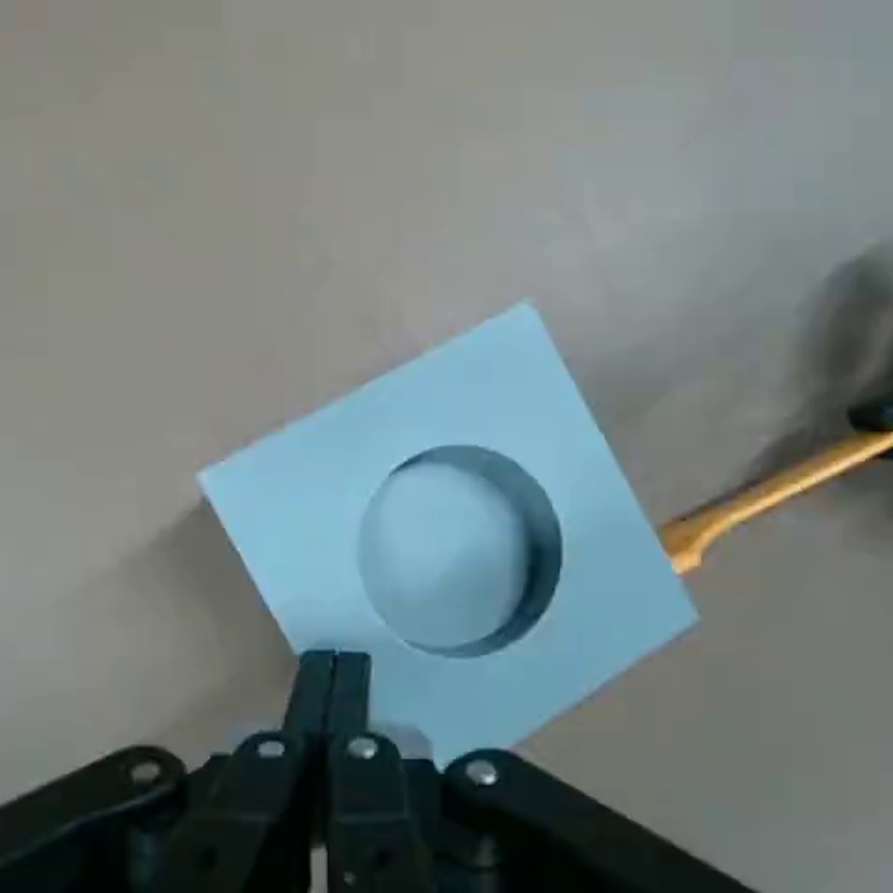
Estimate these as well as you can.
Quick check: width of the small grey cube-like block located at (488, 408)? Use a full sentence.
The true width of the small grey cube-like block located at (488, 408) is 89mm.
which one is more distant the brush handle located at (691, 534) or the small grey cube-like block located at (488, 408)
Use a full sentence.
Checking the brush handle located at (691, 534) against the small grey cube-like block located at (488, 408), the farther from the camera turns out to be the brush handle.
Distance, the brush handle located at (691, 534) to the small grey cube-like block located at (488, 408)? Use a full sentence.
The distance from the brush handle located at (691, 534) to the small grey cube-like block located at (488, 408) is 122mm.
